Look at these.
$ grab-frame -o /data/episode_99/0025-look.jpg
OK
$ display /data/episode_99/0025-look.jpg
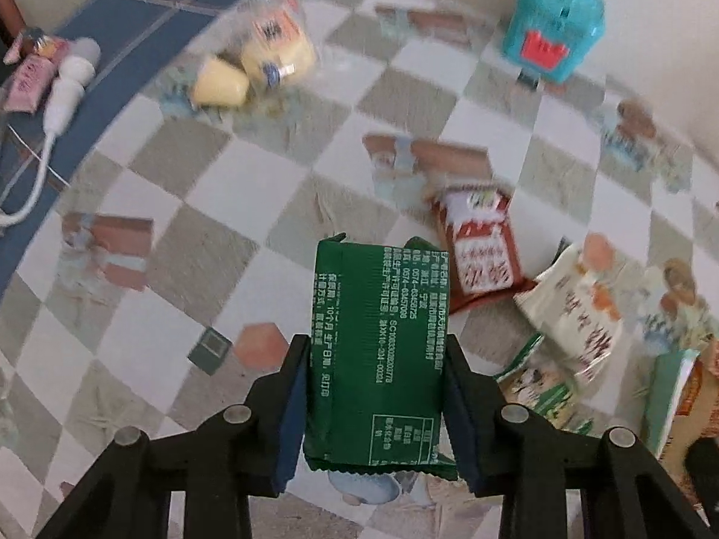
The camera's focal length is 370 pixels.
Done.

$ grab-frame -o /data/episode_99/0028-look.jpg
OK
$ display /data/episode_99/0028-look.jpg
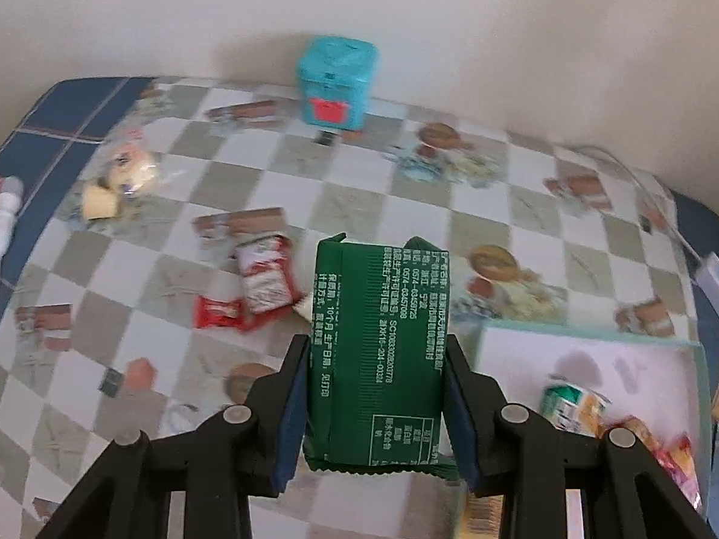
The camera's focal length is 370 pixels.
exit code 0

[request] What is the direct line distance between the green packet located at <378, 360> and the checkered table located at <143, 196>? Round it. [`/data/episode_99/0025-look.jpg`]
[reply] About 9 in apart.
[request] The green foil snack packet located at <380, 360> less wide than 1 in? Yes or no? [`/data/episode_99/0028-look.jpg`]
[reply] no
